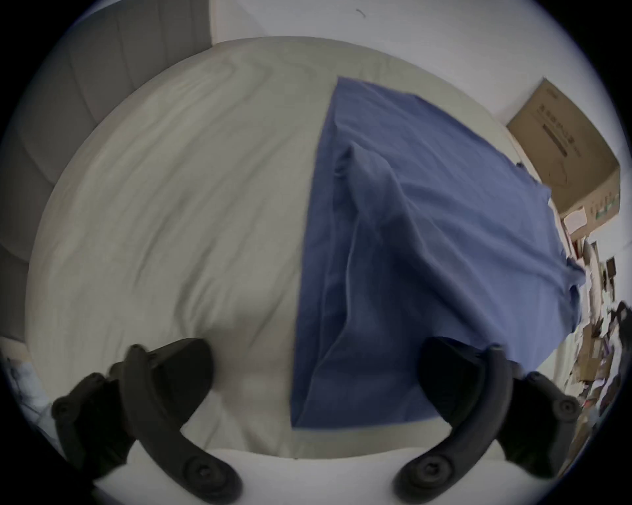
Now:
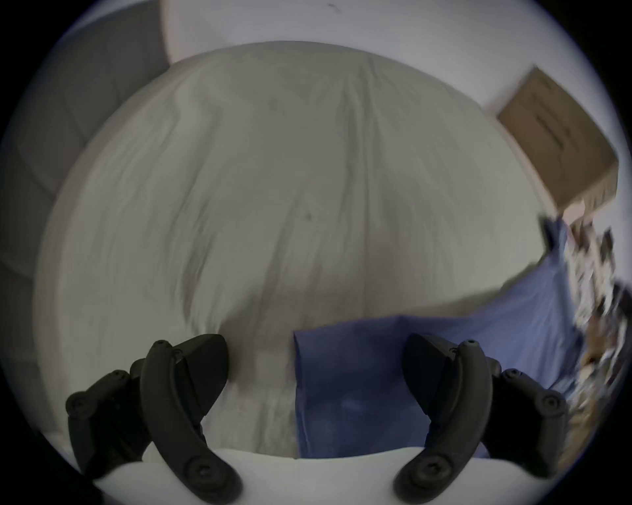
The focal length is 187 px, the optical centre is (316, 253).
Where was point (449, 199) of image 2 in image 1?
[436, 126]
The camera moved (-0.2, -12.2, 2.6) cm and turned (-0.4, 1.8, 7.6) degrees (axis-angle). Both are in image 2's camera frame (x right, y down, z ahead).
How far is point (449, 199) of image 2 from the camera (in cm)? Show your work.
In image 1: (436, 126)
Lens distortion: too large to triangulate
Estimated depth ≈ 13.9 cm
